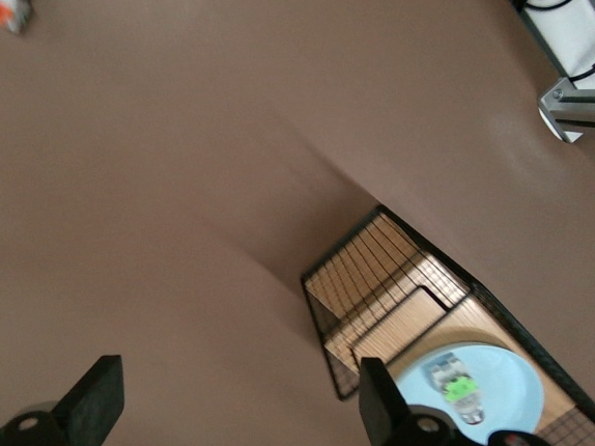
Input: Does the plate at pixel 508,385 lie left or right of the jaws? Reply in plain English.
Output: For the plate at pixel 508,385, it's right.
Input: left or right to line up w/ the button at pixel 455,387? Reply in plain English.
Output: right
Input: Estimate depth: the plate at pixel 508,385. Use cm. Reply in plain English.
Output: 45.3 cm.
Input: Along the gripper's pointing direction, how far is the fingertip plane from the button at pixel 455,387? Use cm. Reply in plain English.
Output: About 26.0 cm, forward only.
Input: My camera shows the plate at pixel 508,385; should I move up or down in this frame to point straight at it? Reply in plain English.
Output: Down, in the image.
